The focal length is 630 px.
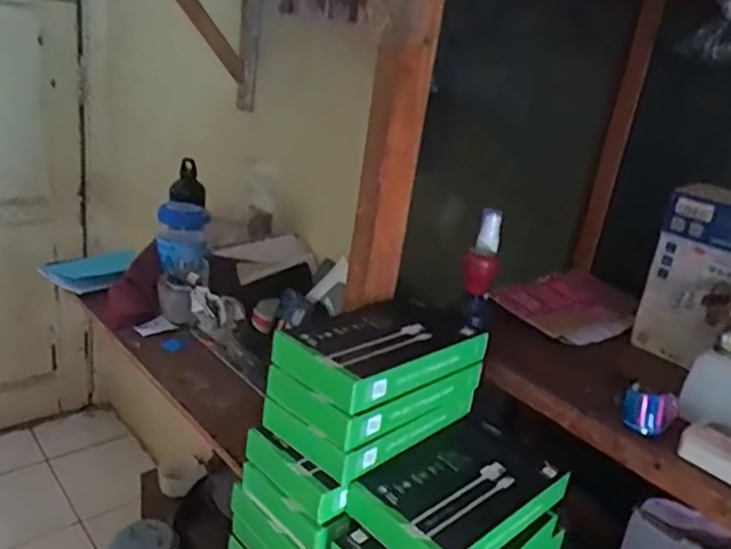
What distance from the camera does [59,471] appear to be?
165.1cm

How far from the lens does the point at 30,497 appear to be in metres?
1.600

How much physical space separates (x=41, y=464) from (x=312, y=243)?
1033 millimetres

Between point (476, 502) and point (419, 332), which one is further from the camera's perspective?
point (419, 332)

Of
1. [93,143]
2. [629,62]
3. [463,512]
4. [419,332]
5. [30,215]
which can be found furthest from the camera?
[93,143]

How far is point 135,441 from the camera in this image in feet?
5.788

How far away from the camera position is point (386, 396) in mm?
442

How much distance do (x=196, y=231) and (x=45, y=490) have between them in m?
0.943

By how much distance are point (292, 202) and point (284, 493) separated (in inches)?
32.37

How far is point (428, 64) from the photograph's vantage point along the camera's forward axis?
19.30 inches

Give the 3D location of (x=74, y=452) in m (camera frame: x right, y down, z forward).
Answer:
(-0.793, 0.484, 1.715)

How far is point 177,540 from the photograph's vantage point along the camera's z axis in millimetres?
1336

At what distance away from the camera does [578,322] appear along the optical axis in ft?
1.973

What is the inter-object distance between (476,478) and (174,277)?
0.791 metres

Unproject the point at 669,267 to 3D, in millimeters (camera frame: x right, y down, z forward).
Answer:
(276, -6, 571)

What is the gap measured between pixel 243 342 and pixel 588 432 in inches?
24.69

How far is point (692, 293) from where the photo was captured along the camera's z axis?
0.563 m

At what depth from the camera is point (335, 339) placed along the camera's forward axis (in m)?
0.479

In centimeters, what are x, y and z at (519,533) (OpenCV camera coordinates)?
(11.0, 18.5, 45.0)

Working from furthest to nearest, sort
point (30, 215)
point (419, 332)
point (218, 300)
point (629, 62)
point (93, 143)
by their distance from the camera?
1. point (93, 143)
2. point (30, 215)
3. point (218, 300)
4. point (629, 62)
5. point (419, 332)

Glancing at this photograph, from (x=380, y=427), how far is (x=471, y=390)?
11.0 cm

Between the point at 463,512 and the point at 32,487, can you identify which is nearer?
the point at 463,512
